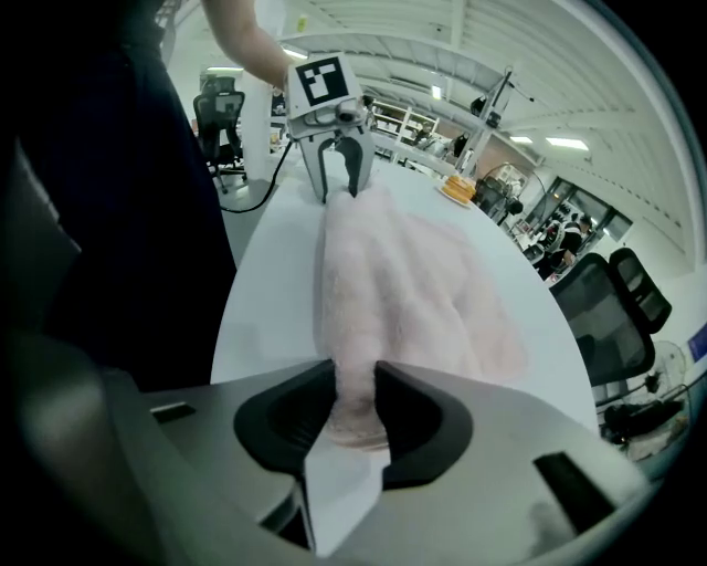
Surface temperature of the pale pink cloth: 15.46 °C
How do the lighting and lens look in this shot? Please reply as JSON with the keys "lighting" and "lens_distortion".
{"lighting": "bright overhead indoor lights", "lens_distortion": "strong fisheye curve with dark corners"}
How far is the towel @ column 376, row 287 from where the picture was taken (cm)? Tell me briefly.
The distance between the lens and the towel @ column 376, row 287 is 14.3 centimetres.
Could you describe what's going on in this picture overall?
A gripper in the foreground holds one end of a soft, pale pink cloth, while a second gripper with a black-and-white square marker holds it at the far end. The cloth lies across a white table, and a person in dark clothing stands on the left. Behind them is a bright indoor workspace with office chairs, shelves and equipment.
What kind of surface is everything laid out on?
A smooth white tabletop
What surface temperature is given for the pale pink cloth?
The pale pink cloth's surface temperature is given as 15.46 °C.
